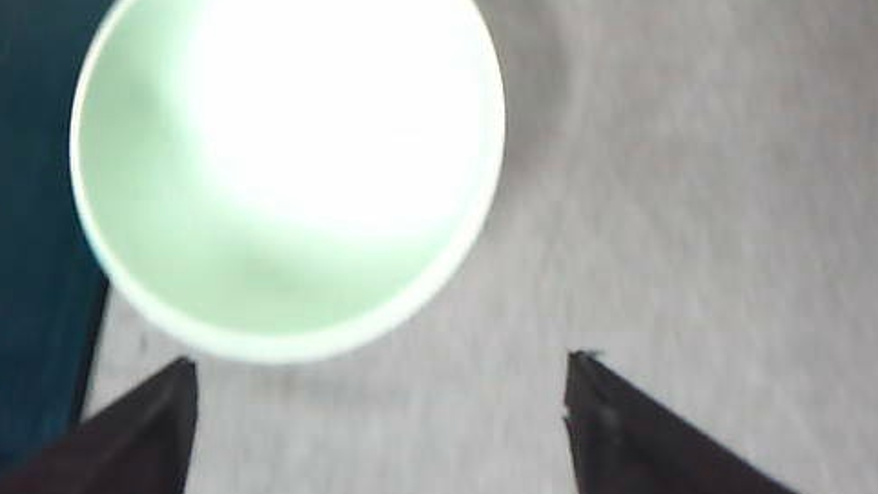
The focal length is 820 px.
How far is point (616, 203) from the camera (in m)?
0.282
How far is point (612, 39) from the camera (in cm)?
29.2
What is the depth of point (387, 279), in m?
0.271
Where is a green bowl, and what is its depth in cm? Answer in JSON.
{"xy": [286, 117], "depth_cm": 31.0}
